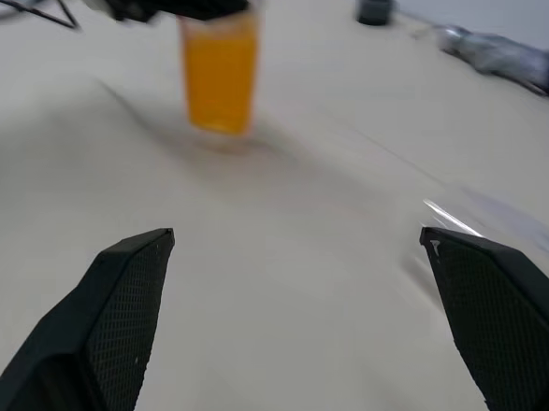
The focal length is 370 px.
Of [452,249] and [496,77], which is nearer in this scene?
[452,249]

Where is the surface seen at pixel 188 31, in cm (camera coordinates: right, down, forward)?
(-6.5, -13.1, 27.3)

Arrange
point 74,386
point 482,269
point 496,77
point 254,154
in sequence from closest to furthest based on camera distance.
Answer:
1. point 74,386
2. point 482,269
3. point 254,154
4. point 496,77

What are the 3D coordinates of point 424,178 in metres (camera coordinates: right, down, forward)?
(0.135, -0.024, 0.339)

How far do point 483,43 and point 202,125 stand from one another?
16.60 inches

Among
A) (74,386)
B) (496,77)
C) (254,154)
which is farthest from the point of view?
(496,77)

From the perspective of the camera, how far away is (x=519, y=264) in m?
0.075

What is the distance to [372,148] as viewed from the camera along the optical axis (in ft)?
1.208

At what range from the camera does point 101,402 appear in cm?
6.0

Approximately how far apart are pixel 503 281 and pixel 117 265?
75 millimetres

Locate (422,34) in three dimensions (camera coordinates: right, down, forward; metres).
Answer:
(0.243, -0.283, 0.612)

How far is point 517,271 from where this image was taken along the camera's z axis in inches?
2.86

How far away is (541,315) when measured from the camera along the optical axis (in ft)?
0.208

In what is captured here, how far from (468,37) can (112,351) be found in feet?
2.041

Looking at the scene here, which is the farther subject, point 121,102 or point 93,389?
point 121,102

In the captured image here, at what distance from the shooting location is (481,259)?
7.9 centimetres

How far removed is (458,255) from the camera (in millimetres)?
87

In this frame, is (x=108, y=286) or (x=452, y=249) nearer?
(x=108, y=286)

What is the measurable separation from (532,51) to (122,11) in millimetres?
505

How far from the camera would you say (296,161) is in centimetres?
34.3

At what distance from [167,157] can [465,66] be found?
1.468ft

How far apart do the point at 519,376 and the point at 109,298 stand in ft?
0.243

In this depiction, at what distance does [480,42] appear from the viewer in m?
0.521
